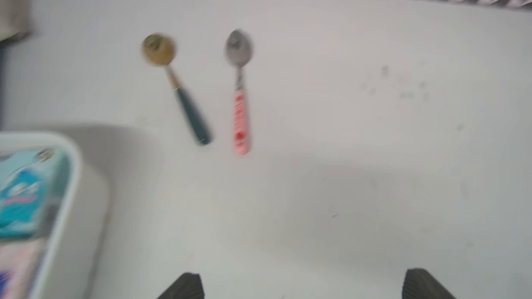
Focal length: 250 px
Find the gold spoon and give the pixel. Answer: 158,48
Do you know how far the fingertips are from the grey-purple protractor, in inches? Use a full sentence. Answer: I can't tell, because I don't see any grey-purple protractor.
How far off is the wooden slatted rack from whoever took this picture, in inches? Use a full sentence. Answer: I can't find the wooden slatted rack in this picture.
Locate a pink-handled spoon and estimate the distance from the camera (inches). Answer: 239,50, 14 in
